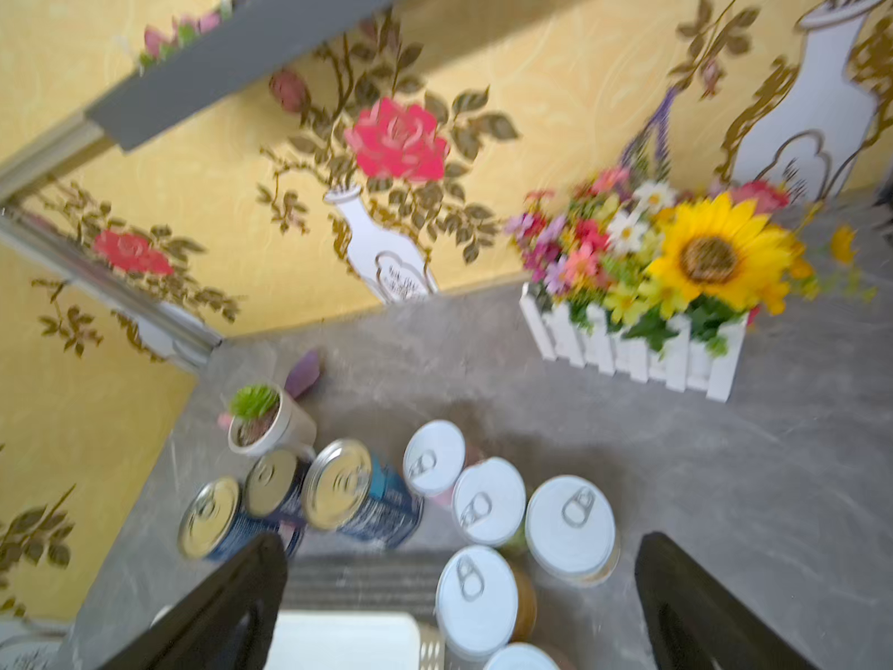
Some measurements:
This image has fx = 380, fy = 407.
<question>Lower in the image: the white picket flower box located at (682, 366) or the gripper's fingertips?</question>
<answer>The gripper's fingertips</answer>
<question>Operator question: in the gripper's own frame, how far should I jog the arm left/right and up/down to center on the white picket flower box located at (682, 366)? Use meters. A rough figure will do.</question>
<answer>0.22 meters right, then 0.10 meters down</answer>
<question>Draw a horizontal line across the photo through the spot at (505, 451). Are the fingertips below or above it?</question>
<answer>Below</answer>
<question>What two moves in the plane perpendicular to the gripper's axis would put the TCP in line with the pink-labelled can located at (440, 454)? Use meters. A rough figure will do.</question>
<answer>0.02 meters left, then 0.20 meters down</answer>
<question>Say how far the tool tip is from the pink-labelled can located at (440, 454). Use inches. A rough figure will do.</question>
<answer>13 inches</answer>
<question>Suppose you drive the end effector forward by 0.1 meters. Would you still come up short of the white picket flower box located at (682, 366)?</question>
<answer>Yes</answer>
